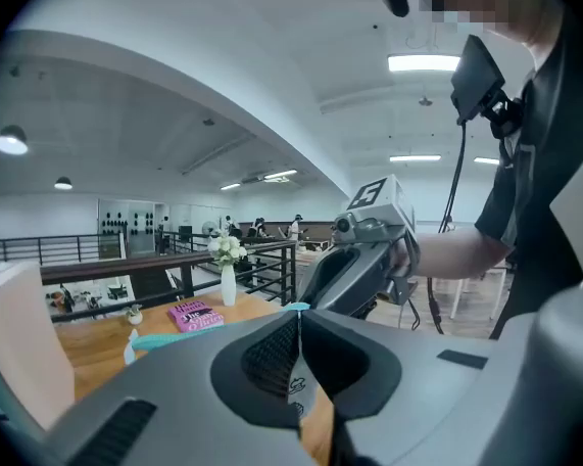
Between pixel [381, 276] and pixel [197, 151], the one that lies farther from the camera is pixel [197, 151].
By my estimate, pixel [353, 137] is 3.3 meters from the camera.
Measured from the camera, pixel [340, 117] is 2.6 meters away.
Relative to the camera, pixel [249, 137] sits at a depth of 3.2 meters.
Ranking pixel [266, 117] and pixel [356, 259] by depth, the farther comes out as pixel [266, 117].
